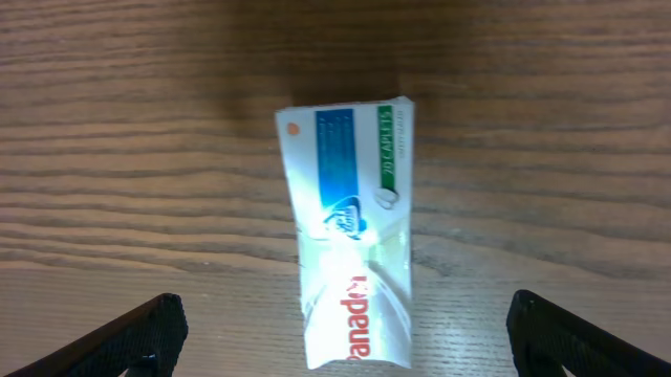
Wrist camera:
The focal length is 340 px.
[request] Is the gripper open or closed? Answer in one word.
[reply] Open
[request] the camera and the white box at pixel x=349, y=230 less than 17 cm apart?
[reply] yes
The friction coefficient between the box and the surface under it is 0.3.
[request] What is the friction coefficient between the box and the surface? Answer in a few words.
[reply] It is 0.3
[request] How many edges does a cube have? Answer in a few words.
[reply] Twelve edges
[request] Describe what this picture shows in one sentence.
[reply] A mostly white Panadol box with blue, green and red markings lies on a brown wood-grain surface between two dark gripper fingers.
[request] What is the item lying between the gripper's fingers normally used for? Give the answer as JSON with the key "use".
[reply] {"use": "relieving pain"}
